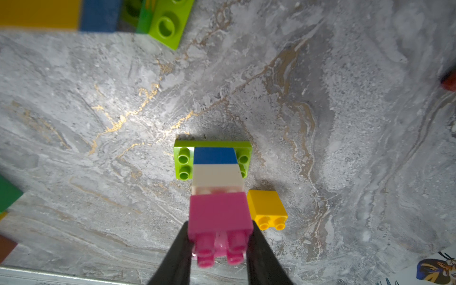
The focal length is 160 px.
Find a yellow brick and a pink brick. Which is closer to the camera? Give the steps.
Yellow brick: pixel (268, 213), depth ≈ 14.1 cm
Pink brick: pixel (220, 226), depth ≈ 7.6 cm
Depths: 7.6 < 14.1
Closer to the camera: pink brick
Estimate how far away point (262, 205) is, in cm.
14.6
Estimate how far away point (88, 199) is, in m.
0.139
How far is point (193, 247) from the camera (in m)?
0.079
